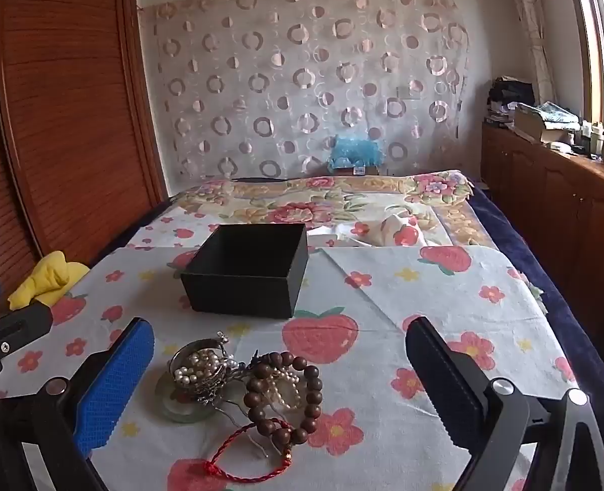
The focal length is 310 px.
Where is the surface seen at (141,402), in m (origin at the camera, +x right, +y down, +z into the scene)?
(-0.150, 0.152, 0.239)

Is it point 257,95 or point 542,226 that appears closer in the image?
point 542,226

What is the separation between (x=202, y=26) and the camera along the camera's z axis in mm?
1726

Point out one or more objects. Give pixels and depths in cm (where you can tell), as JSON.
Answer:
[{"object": "yellow plush toy", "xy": [48, 275], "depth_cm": 53.1}, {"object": "red cord bracelet", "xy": [249, 458]}, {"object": "brown wooden bead bracelet", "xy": [284, 393]}, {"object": "low wooden cabinet", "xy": [584, 217]}, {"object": "green jade bangle", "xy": [181, 408]}, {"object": "open black box", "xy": [249, 271]}]

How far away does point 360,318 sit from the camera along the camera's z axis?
0.33 meters

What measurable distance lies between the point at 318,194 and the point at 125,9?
4.324ft

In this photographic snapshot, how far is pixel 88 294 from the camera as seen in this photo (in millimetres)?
397

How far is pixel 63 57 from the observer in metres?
0.69

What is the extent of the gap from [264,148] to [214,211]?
104.1 cm

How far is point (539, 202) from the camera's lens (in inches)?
50.96

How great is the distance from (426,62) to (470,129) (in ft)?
1.89

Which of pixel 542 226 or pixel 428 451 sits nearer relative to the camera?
pixel 428 451

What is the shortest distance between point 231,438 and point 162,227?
103.8cm

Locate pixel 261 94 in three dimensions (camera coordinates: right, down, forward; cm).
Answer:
(-26.9, -105.3, 196.4)

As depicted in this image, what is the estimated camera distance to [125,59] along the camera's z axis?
1.04 meters

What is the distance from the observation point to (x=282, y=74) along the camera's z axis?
1886 mm

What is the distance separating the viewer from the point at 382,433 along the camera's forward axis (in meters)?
0.21

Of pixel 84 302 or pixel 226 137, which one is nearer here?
pixel 84 302
